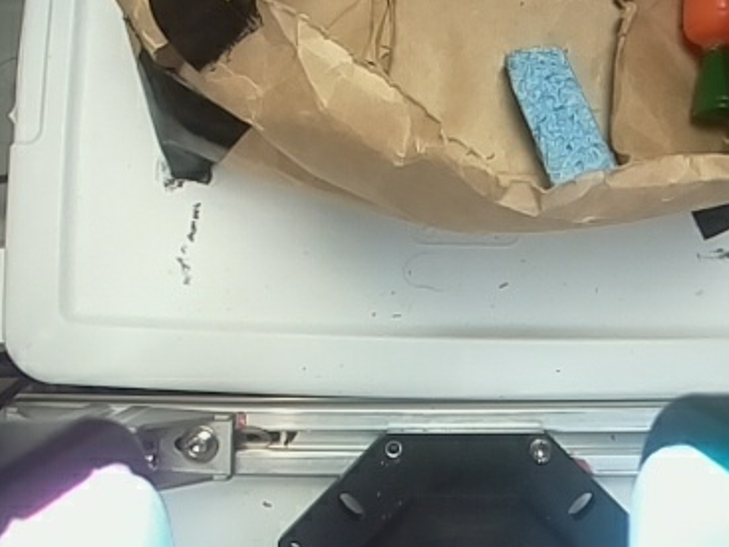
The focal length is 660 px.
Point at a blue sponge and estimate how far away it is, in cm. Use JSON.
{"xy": [573, 148], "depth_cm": 26.5}
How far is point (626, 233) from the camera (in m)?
0.28
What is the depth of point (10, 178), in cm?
28.2
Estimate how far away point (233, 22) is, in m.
0.17
